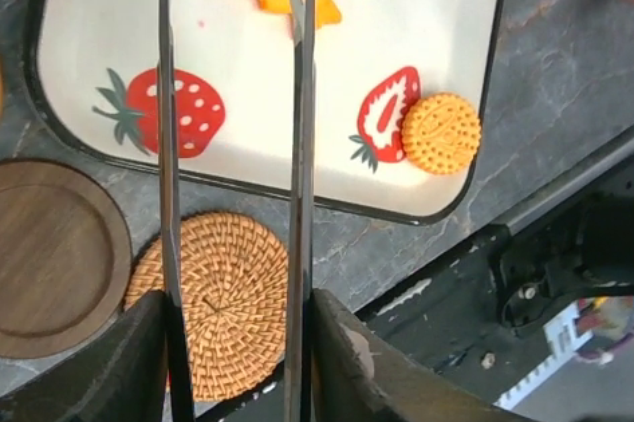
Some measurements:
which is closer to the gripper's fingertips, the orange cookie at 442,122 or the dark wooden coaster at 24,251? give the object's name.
the dark wooden coaster
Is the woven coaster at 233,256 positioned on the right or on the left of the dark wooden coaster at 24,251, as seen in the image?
right
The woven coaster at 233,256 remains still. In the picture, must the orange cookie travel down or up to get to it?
down
